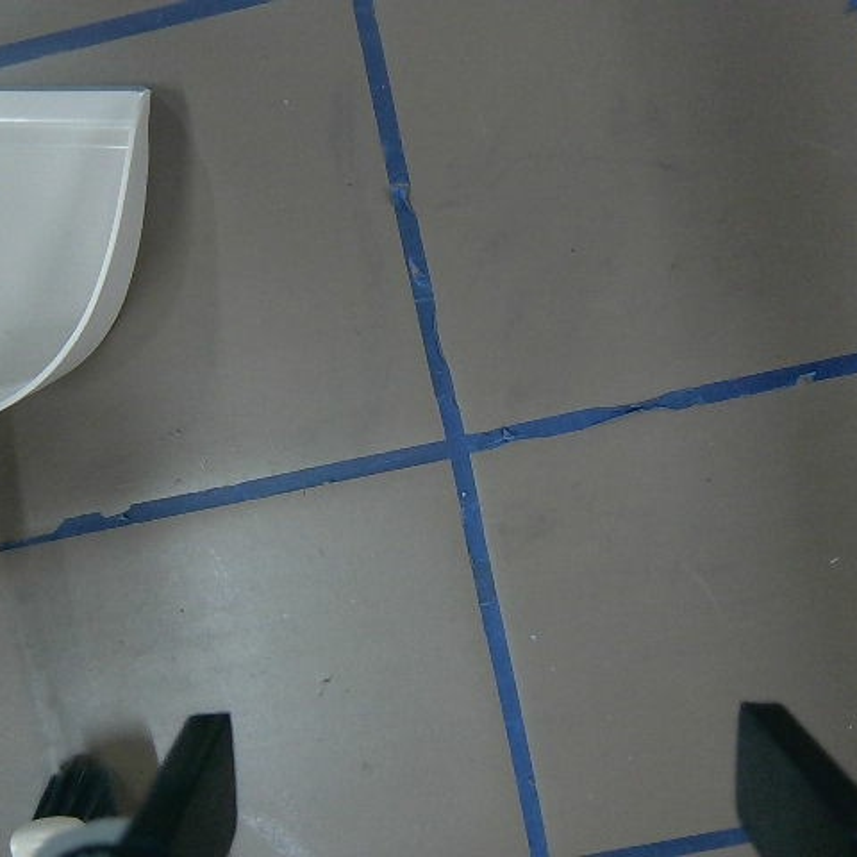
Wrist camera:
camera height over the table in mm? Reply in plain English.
It's 425 millimeters up.
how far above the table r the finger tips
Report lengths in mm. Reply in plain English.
The drop is 272 millimeters.
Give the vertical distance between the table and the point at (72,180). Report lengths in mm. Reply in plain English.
It's 0 millimeters up.
